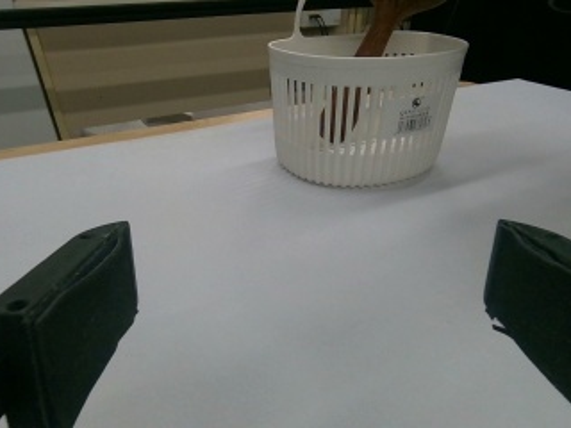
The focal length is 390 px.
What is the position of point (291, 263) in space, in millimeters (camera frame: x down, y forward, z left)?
(30, 237, -4)

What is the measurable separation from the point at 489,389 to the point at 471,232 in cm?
12.3

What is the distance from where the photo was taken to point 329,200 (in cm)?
30.0

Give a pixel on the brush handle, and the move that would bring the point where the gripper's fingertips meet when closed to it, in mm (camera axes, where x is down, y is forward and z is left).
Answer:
[379,31], offset (-156, 204, -71)

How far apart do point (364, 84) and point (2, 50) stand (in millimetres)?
1292

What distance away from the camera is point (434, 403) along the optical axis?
0.159 meters

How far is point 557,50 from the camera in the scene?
2.944 ft

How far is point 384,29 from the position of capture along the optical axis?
1.039 feet

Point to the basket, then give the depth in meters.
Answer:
(363, 115), 0.279 meters

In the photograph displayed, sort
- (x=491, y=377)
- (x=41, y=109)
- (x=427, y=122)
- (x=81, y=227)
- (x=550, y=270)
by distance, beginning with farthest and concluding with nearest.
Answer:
1. (x=41, y=109)
2. (x=427, y=122)
3. (x=81, y=227)
4. (x=491, y=377)
5. (x=550, y=270)

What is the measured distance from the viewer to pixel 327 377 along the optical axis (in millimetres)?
169

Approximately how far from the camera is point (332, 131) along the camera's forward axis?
29.1cm

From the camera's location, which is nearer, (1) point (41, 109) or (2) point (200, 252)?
(2) point (200, 252)

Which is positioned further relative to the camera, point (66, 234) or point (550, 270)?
point (66, 234)

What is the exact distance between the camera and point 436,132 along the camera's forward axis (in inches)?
12.36

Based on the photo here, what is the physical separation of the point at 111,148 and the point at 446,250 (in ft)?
1.087

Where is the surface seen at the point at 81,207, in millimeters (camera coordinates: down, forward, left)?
(-5, 291, 158)

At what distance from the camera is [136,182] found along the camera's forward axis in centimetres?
32.9

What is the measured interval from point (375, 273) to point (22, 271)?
0.212 meters
